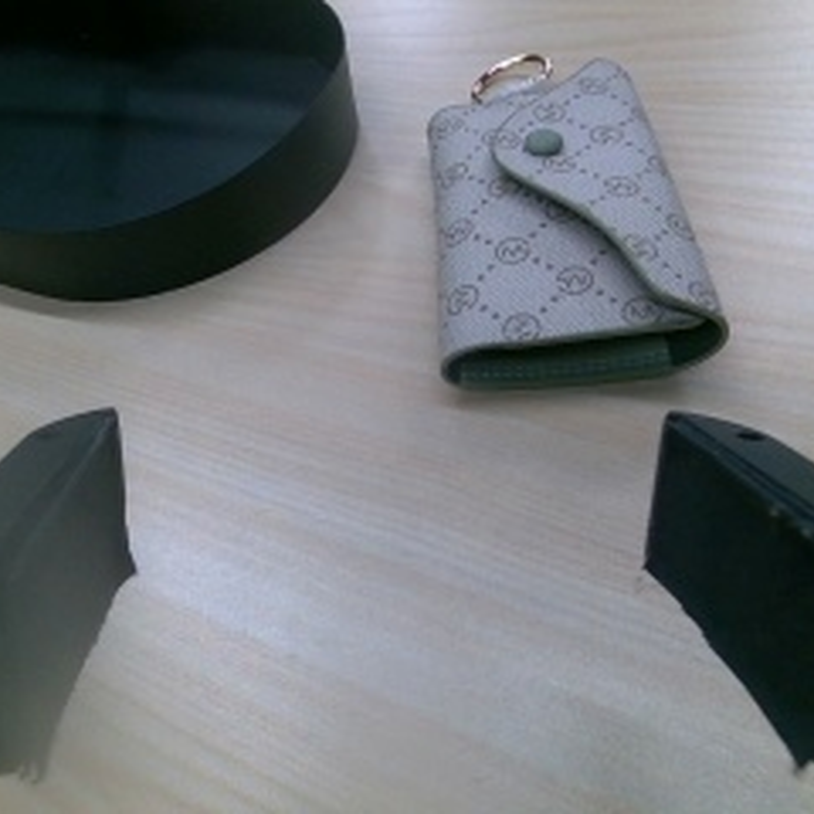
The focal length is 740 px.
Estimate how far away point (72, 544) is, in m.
0.080
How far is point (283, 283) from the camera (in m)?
0.229
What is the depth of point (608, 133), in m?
0.201
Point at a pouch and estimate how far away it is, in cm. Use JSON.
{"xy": [561, 222], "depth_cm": 18.7}
